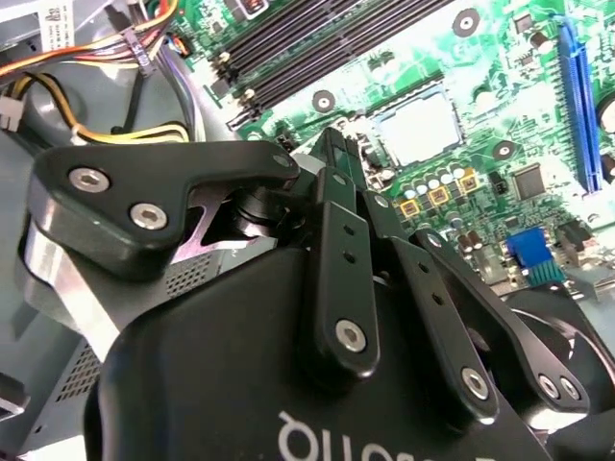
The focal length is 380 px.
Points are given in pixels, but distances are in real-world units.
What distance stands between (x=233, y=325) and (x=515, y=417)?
6.6 centimetres

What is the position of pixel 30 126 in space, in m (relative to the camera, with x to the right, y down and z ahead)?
(-0.161, -0.060, 0.220)

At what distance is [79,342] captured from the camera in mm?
187

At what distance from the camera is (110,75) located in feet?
0.670

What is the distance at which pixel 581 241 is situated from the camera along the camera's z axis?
9.19 inches

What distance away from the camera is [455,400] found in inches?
2.71

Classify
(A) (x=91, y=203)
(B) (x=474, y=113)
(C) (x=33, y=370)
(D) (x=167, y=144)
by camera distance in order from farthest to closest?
(B) (x=474, y=113), (C) (x=33, y=370), (D) (x=167, y=144), (A) (x=91, y=203)

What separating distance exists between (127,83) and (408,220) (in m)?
0.185

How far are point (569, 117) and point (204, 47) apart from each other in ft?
0.635

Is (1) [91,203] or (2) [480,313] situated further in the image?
(2) [480,313]

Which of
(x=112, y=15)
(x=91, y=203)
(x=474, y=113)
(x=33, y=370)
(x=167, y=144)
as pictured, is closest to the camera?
(x=91, y=203)

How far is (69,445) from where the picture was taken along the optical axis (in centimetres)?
13.7

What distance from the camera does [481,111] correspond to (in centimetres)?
20.1

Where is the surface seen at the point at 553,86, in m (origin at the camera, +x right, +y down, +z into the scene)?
(0.127, -0.073, 0.193)

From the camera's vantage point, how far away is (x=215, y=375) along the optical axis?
58mm

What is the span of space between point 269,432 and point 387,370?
0.098ft

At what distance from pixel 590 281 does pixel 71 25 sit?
295 mm

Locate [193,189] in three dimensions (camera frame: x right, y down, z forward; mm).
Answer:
(-27, -9, 91)

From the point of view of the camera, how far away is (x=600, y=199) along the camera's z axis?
9.26 inches

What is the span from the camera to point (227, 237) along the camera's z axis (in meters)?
0.113

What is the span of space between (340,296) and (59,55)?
14.8 centimetres

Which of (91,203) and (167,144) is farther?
(167,144)

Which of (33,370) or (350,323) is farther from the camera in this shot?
(33,370)
